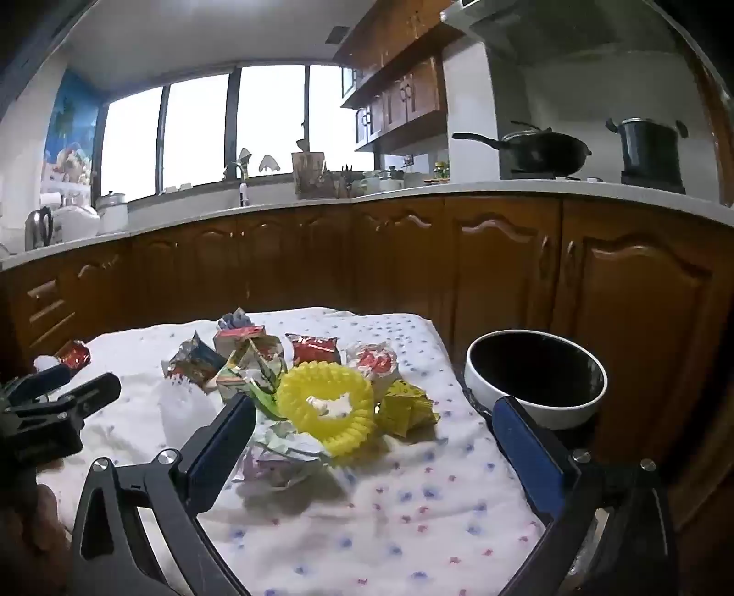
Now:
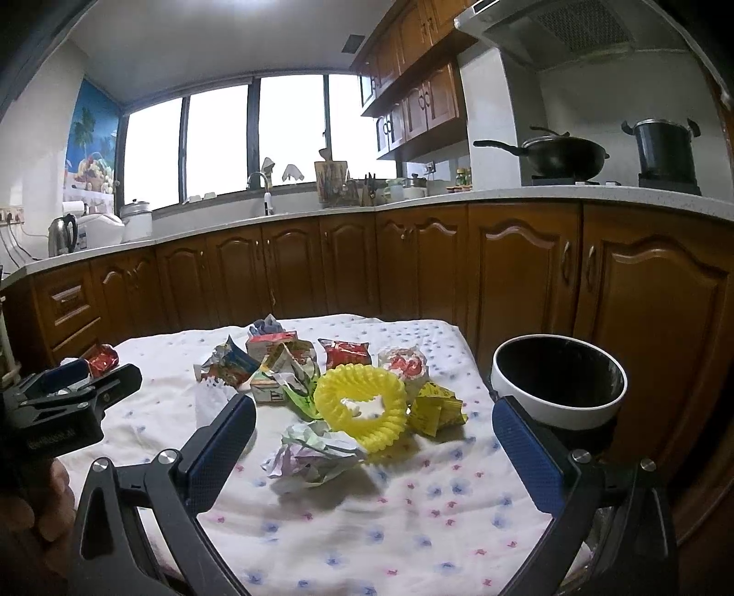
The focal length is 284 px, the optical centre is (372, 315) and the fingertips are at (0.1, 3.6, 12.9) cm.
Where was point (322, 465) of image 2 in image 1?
[286, 469]
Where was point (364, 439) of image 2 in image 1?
[330, 441]
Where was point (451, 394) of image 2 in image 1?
[421, 393]
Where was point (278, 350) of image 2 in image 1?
[244, 346]
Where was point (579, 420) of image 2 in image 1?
[560, 420]
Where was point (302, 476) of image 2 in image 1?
[267, 479]
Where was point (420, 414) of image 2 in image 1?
[389, 413]
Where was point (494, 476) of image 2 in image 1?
[468, 480]
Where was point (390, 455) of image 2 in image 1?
[358, 457]
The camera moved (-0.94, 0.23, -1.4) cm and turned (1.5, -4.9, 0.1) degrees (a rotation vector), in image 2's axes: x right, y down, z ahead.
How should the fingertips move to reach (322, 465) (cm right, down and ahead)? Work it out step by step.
Match in image 1: (286, 469)
Lens distortion: too large to triangulate
Depth by eye: about 19.2 cm
Right of the camera: about -3.8 cm
Down from the camera: about 11.4 cm
From the fingertips = (right, down, depth) - fingertips = (-3.8, 11.4, 19.2) - (0.1, 3.6, 12.9) = (-3.9, 7.8, 6.3) cm
Between the fingers? no
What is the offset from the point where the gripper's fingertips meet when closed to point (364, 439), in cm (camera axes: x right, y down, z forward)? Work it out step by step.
Match in image 1: (330, 441)
Lens distortion: too large to triangulate
Depth by eye: about 23.1 cm
Right of the camera: about -0.7 cm
Down from the camera: about 10.9 cm
From the fingertips = (right, down, depth) - fingertips = (-0.7, 10.9, 23.1) - (0.1, 3.6, 12.9) = (-0.8, 7.3, 10.2) cm
Between the fingers? no
